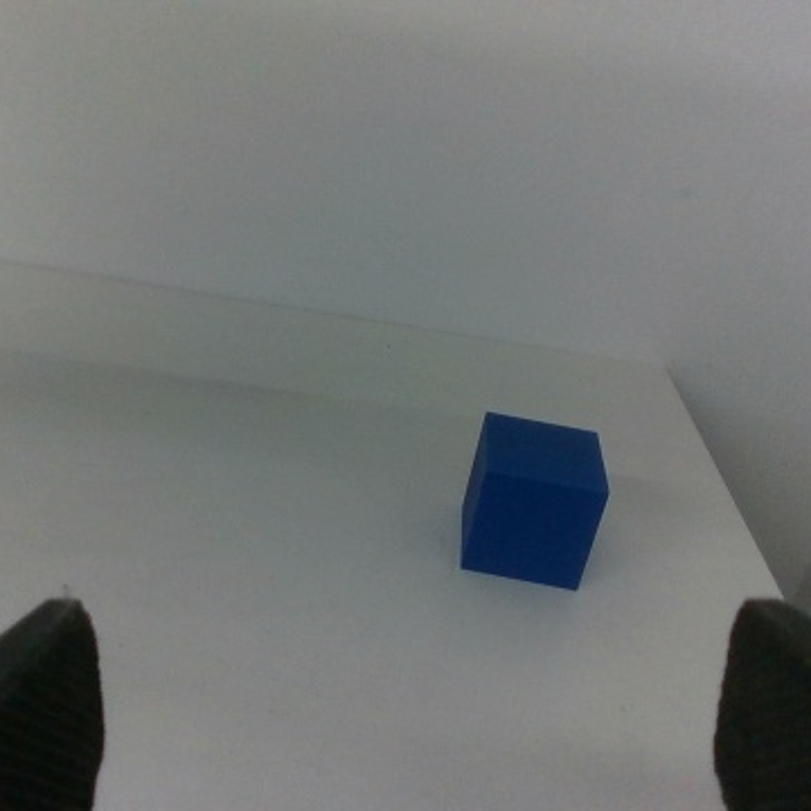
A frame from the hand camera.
Relative to the gripper, how far over to the left or right is the blue cube (cm)? Tell me briefly.
Just about 6.0 cm right.
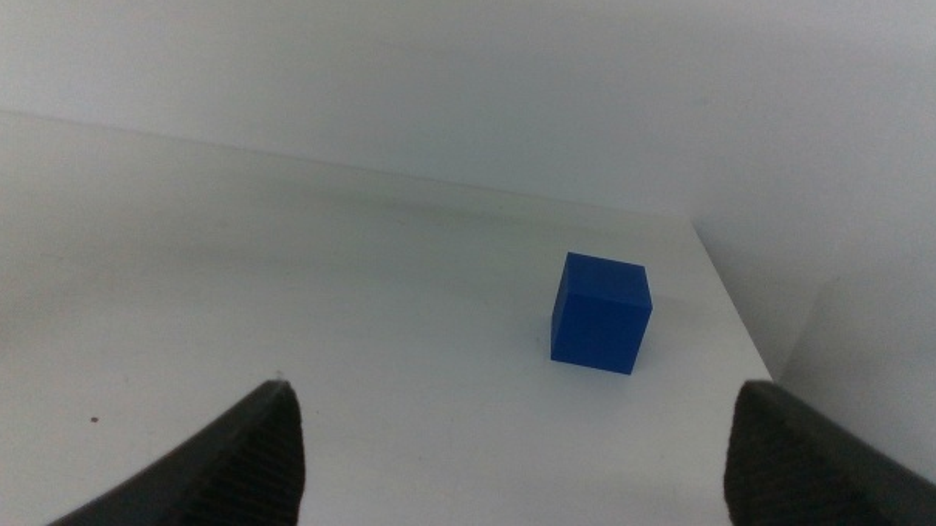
Relative to the gripper, how far over to the left or right is the blue cube (cm)? Tell me briefly.
Just about 6.2 cm right.
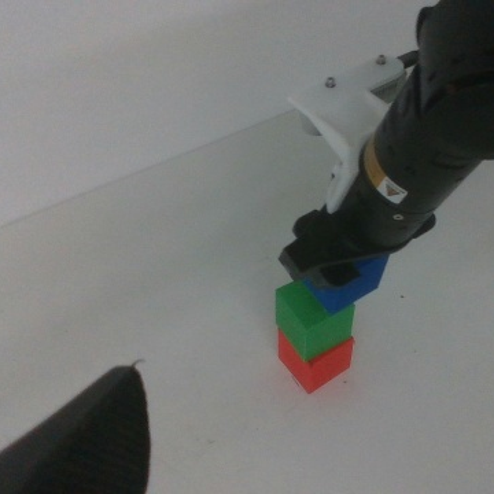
Relative to the gripper, how far over to the left or right is the blue cube near [350, 280] (cm)? Tell me briefly.
Just about 2.2 cm right.
